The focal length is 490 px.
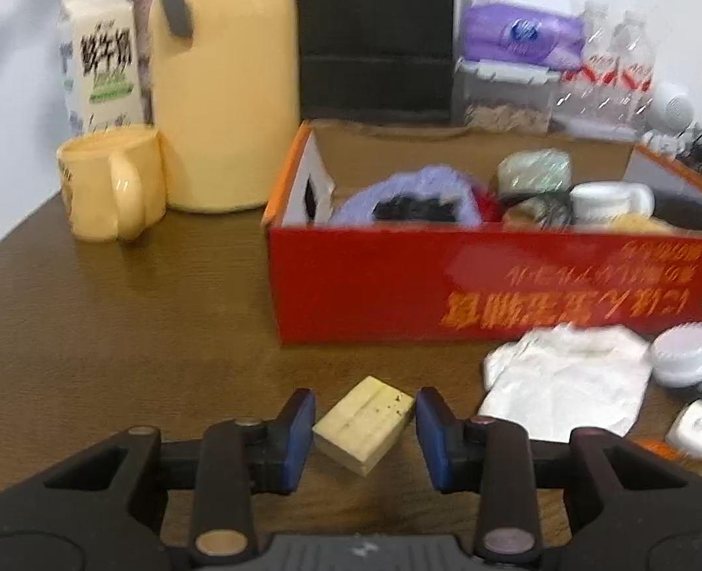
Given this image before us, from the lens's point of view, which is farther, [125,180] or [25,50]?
[25,50]

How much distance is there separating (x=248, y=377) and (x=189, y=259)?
5.78 inches

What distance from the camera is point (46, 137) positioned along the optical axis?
2.056 feet

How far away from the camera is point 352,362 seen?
0.252 meters

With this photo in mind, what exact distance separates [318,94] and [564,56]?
282 mm

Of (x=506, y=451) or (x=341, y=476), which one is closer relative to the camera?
(x=506, y=451)

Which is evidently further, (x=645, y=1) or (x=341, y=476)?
(x=645, y=1)

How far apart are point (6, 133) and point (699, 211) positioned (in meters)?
0.890

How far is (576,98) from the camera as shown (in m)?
0.587

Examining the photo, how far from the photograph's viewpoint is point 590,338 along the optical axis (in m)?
0.245

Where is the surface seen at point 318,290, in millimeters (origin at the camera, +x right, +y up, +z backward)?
(-16, -2, -242)

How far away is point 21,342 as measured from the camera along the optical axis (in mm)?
261

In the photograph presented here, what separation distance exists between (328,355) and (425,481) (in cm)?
9.3

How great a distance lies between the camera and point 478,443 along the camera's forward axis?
0.332 ft

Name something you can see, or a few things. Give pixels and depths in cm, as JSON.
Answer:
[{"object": "yellowish block", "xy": [363, 424], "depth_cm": 15.0}, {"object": "red box", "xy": [521, 292], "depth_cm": 24.3}]

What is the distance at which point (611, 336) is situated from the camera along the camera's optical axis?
247 mm

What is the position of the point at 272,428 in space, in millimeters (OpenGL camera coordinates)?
(-19, -33, -111)

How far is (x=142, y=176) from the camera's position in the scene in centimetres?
38.1
